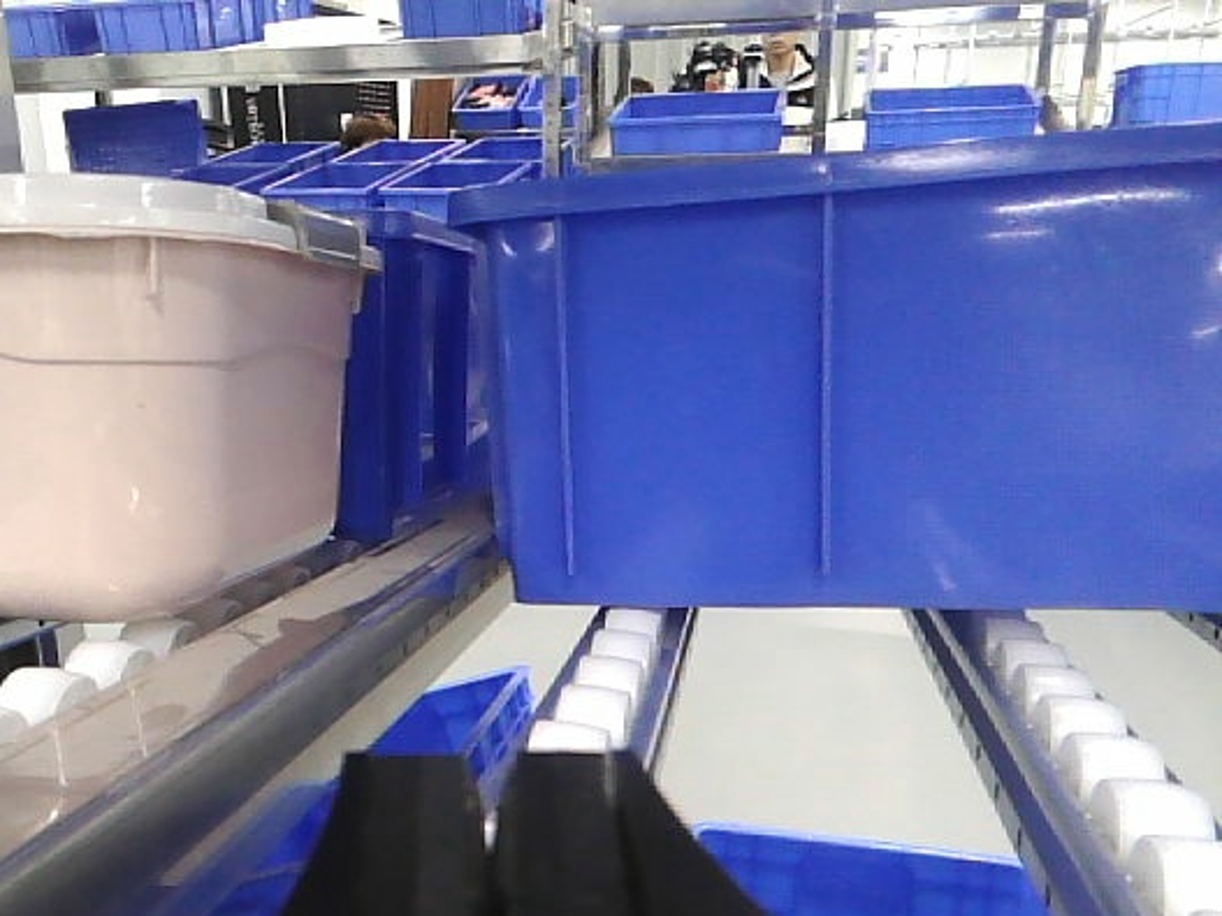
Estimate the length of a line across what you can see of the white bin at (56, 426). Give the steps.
Actual size ~ 14.8 cm
Edge pixels: (56, 177), (56, 615)
Size in the image = 615 - 177 = 438 px
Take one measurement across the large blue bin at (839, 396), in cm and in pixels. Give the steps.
Actual size ~ 16.6 cm
Edge pixels: (839, 156), (839, 604)
Size in the image = 604 - 156 = 448 px
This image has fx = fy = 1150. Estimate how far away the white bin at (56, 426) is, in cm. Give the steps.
Distance from the camera = focal length * actual size / size in the image = 1150 * 14.8 / 438 = 38.9 cm
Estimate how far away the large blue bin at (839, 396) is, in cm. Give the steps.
Distance from the camera = focal length * actual size / size in the image = 1150 * 16.6 / 448 = 42.6 cm
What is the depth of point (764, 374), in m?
0.436
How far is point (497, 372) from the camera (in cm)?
46.4
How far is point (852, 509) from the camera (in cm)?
44.2
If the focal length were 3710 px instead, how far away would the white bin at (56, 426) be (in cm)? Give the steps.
Distance from the camera = focal length * actual size / size in the image = 3710 * 14.8 / 438 = 125.4 cm
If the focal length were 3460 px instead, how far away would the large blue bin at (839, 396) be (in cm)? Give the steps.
Distance from the camera = focal length * actual size / size in the image = 3460 * 16.6 / 448 = 128.2 cm
